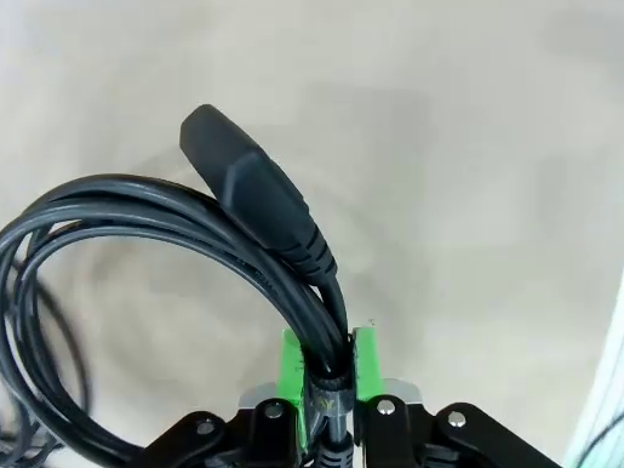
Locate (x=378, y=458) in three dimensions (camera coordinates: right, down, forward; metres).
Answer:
(0.014, 0.047, 0.084)

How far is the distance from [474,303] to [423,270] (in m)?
0.031

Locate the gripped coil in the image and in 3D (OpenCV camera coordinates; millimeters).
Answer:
(129,210), at (-52, -7, 119)

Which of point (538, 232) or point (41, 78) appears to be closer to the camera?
point (41, 78)

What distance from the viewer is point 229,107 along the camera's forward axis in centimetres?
16.2

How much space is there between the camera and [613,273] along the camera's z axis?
7.41 inches

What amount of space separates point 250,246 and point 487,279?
0.388 ft

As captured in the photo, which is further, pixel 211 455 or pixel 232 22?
pixel 232 22

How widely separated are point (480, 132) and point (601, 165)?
0.066 metres

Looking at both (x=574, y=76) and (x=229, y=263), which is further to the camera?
(x=574, y=76)

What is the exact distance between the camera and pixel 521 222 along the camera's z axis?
0.179 metres

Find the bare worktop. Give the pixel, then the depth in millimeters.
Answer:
[454,132], 167 millimeters

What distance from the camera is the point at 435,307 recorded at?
0.189 metres

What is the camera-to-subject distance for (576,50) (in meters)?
0.156

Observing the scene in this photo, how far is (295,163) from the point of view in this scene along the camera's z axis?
169mm

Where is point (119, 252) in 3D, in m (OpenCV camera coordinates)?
(-0.083, 0.008, 0.178)

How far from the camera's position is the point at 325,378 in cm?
13.3

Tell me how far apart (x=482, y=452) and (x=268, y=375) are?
0.415 ft

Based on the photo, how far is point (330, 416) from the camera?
13.6 centimetres
